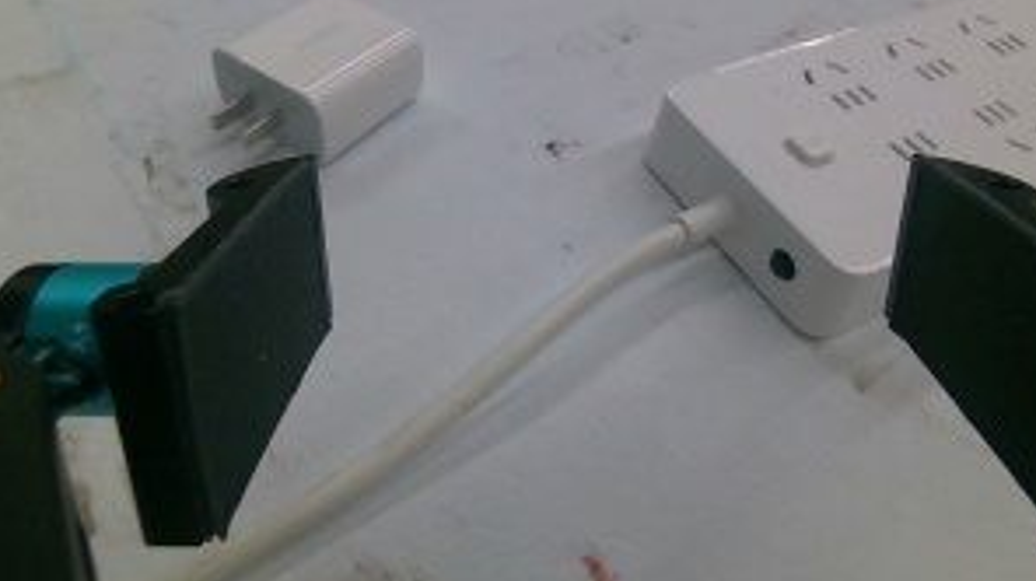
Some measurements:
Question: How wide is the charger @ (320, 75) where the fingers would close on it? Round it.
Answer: My estimate is 6 centimeters.

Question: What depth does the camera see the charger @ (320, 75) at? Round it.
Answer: Around 23 centimeters.

